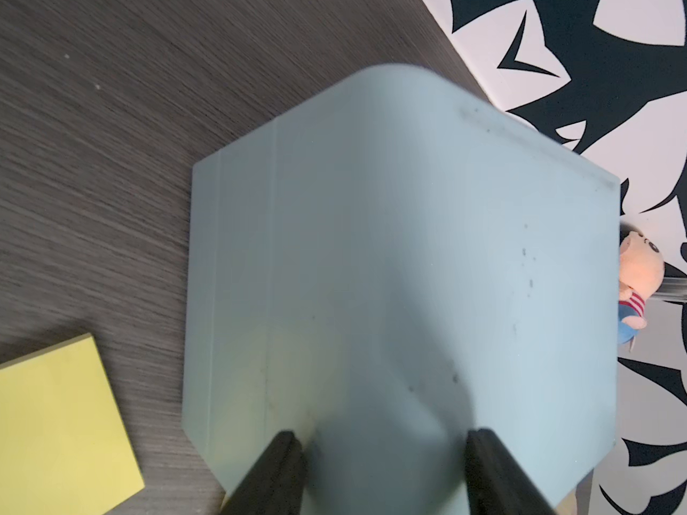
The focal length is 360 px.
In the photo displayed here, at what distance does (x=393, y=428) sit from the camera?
0.236 ft

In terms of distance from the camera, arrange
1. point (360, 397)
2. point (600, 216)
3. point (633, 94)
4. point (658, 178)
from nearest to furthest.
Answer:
point (360, 397)
point (600, 216)
point (633, 94)
point (658, 178)

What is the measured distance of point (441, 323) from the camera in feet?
0.254

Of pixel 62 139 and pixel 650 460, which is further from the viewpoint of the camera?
pixel 650 460

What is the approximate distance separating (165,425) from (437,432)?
7.00 inches

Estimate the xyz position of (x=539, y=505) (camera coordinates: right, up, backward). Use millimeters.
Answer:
(37, -44, -65)

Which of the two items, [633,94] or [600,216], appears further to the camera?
[633,94]

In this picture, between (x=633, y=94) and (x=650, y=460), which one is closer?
(x=633, y=94)

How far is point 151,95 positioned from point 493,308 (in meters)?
0.197

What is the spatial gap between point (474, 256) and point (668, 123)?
46.2 cm

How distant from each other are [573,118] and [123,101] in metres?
0.459

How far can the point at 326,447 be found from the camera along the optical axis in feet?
0.264

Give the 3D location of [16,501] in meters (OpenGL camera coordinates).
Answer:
(-0.135, -0.095, -0.165)

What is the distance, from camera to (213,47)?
21.4 cm

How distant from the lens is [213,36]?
21.4 centimetres

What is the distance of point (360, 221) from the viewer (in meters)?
0.076

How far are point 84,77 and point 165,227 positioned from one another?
73 mm

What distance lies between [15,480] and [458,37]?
1.473 ft

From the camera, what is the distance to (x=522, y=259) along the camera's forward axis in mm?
104

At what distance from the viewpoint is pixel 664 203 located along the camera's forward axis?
48.3 cm

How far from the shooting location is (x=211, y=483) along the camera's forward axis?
21.8 centimetres

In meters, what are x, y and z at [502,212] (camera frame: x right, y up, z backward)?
(0.045, 0.012, -0.097)

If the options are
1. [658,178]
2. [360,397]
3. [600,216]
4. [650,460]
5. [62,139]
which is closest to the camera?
[360,397]
